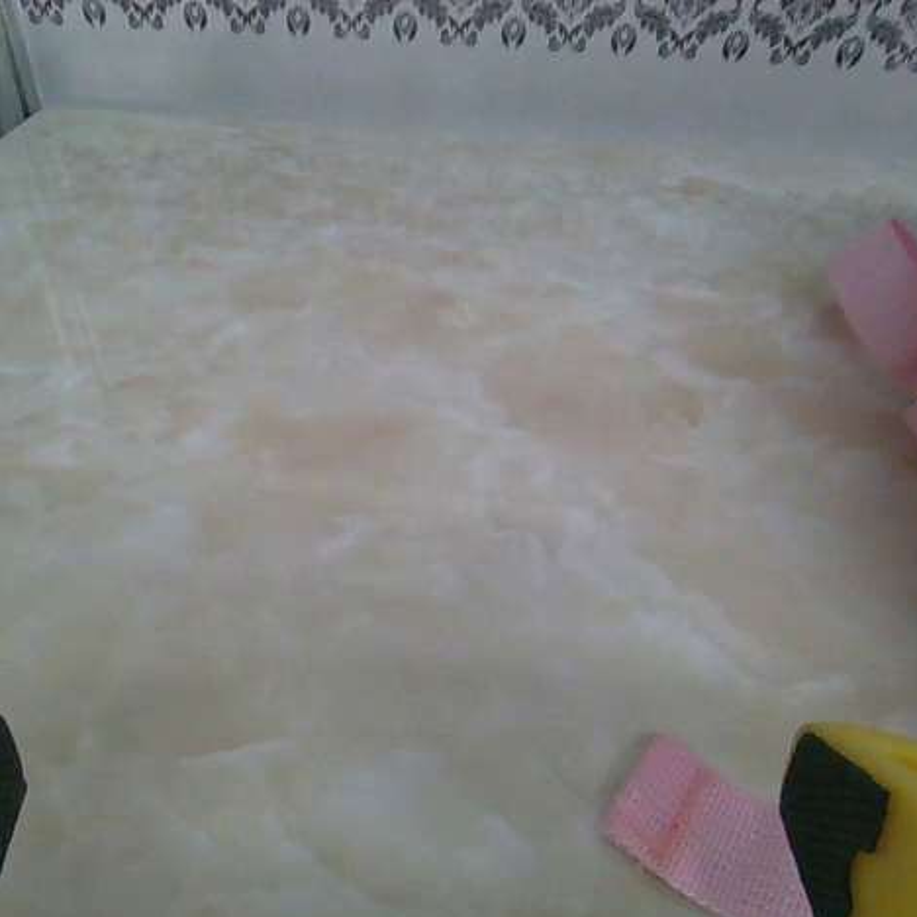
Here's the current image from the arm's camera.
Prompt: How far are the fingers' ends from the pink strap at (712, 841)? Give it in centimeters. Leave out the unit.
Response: 8.7

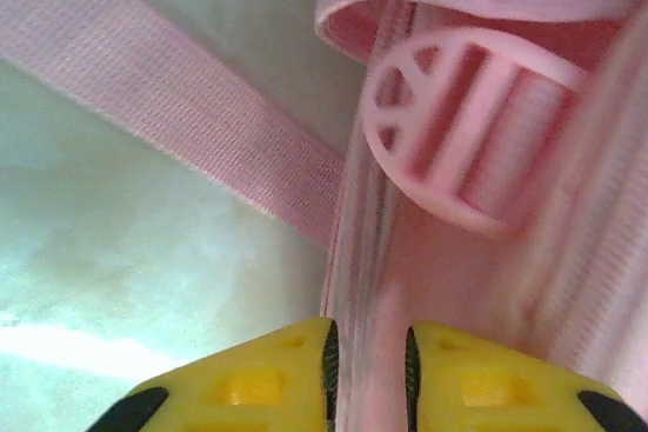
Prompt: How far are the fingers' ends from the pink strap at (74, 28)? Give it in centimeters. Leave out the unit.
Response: 9.2

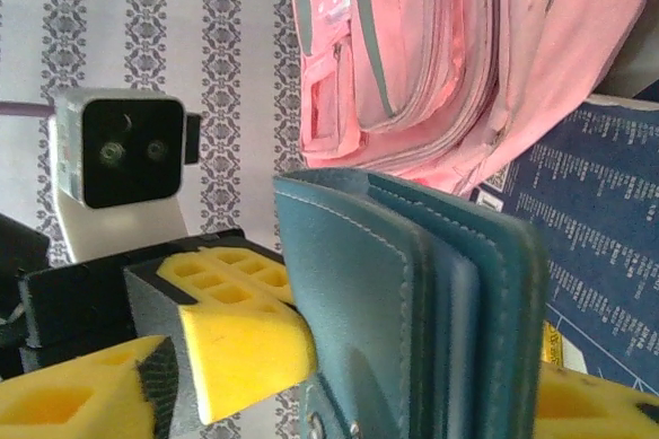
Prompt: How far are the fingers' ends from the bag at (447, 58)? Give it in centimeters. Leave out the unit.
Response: 21.2

